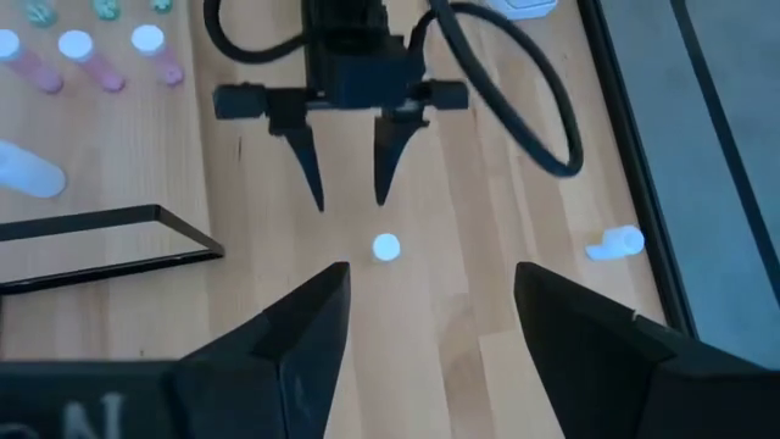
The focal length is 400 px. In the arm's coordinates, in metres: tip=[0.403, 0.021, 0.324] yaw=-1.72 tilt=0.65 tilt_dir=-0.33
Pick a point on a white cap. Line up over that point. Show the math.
White cap: pixel (77, 46)
Going straight down, the gripper lands at: (357, 317)
Error right in the picture ≈ -0.254 m
Error up in the picture ≈ 0.221 m
Picture right, in the arm's axes = (cos(yaw), sin(yaw)) = (cos(-1.72), sin(-1.72)) = (-0.149, -0.989)
Picture up, in the arm's axes = (-sin(yaw), cos(yaw)) = (0.989, -0.149)
Move = error right × picture right + error up × picture up = -0.254 × (-0.149, -0.989) + 0.221 × (0.989, -0.149) = (0.256, 0.218) m
New position = tip + move = (0.403, 0.021) + (0.256, 0.218) = (0.659, 0.239) m
Length of the move = √(0.256² + 0.218²) = 0.336 m
Lined up already (within 0.02 m)? 0.336 ≥ 0.02, so no
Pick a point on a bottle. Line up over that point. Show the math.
Bottle: pixel (31, 176)
Going straight down, the gripper lands at: (357, 317)
Error right in the picture ≈ -0.285 m
Error up in the picture ≈ 0.112 m
Picture right, in the arm's axes = (cos(yaw), sin(yaw)) = (cos(-1.72), sin(-1.72)) = (-0.149, -0.989)
Picture up, in the arm's axes = (-sin(yaw), cos(yaw)) = (0.989, -0.149)
Move = error right × picture right + error up × picture up = -0.285 × (-0.149, -0.989) + 0.112 × (0.989, -0.149) = (0.153, 0.265) m
New position = tip + move = (0.403, 0.021) + (0.153, 0.265) = (0.556, 0.286) m
Length of the move = √(0.153² + 0.265²) = 0.306 m
Lined up already (within 0.02 m)? 0.306 ≥ 0.02, so no
